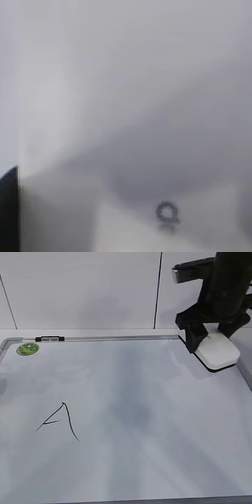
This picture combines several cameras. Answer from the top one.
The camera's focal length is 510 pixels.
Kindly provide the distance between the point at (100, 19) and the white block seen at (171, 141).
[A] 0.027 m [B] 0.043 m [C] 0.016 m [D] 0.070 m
A
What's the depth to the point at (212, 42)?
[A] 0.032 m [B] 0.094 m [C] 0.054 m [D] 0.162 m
B
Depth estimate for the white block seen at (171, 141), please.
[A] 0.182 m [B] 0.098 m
B
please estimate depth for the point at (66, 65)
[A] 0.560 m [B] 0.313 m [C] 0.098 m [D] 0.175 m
C
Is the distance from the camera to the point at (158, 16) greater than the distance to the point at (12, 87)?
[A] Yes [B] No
B
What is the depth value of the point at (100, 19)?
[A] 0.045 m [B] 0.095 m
B
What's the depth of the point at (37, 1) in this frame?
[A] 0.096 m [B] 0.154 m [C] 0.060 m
A
